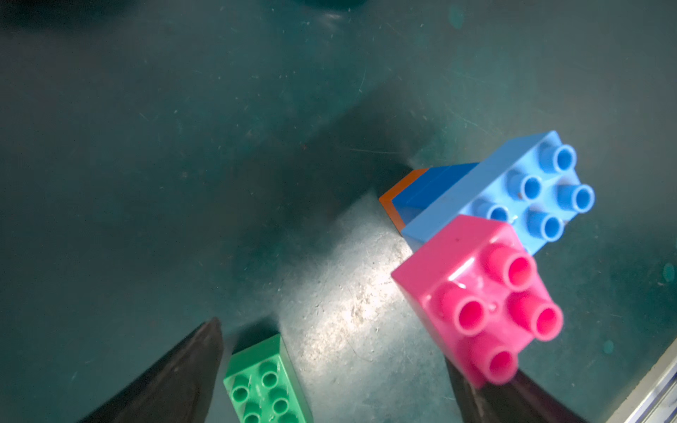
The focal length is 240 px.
side offset the long green brick at [262, 382] (centimeters; count right as positive):
-4
the glossy pink brick at [469, 281] left or right of hand:
right
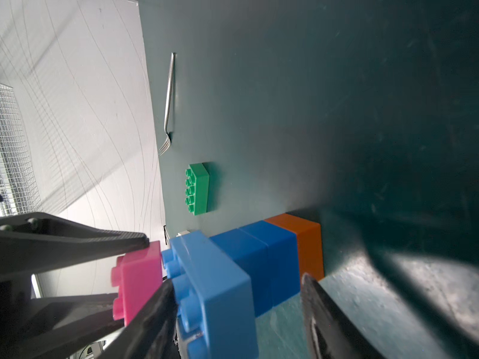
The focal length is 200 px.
side offset the green brick at [197, 173] (centimeters; positive means right):
-5
the fork at [167, 112] left or right of hand:
left
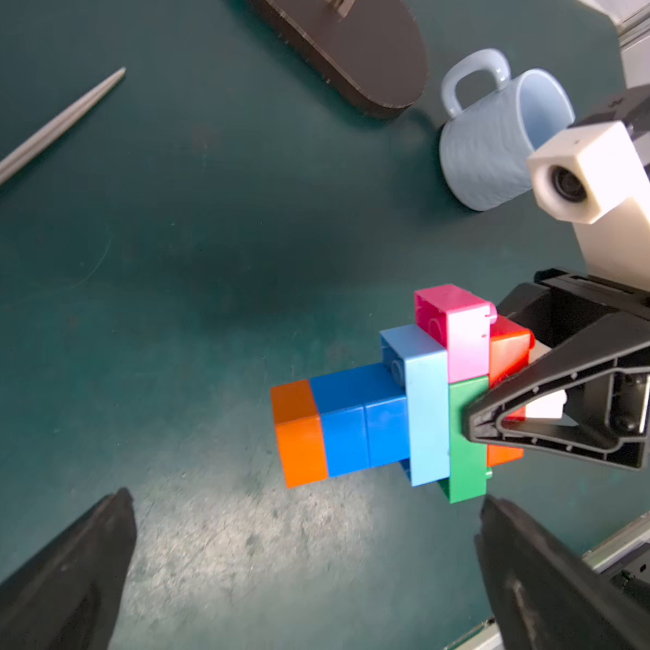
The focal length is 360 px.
side offset the blue brick at [412, 355] (centimeters; use signs: + is right):
5
